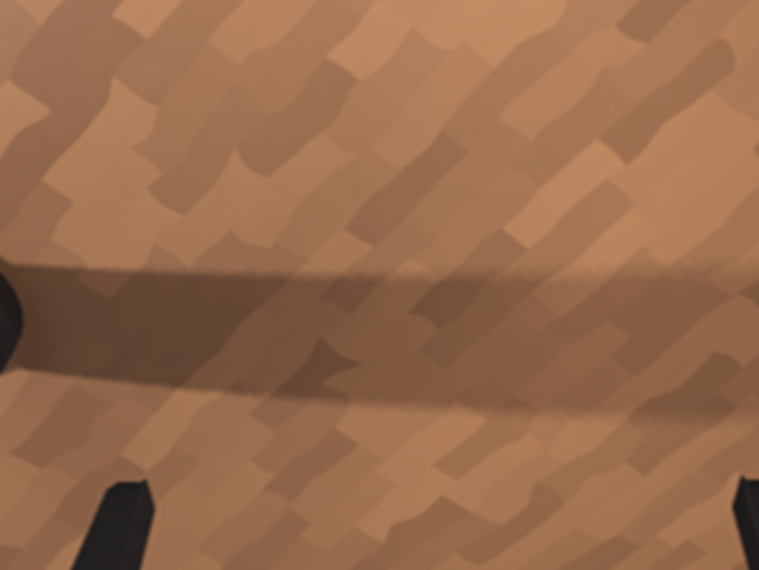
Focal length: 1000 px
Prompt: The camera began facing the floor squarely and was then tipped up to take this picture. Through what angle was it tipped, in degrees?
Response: 35°.

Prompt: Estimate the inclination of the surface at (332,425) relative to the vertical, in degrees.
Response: 90°.

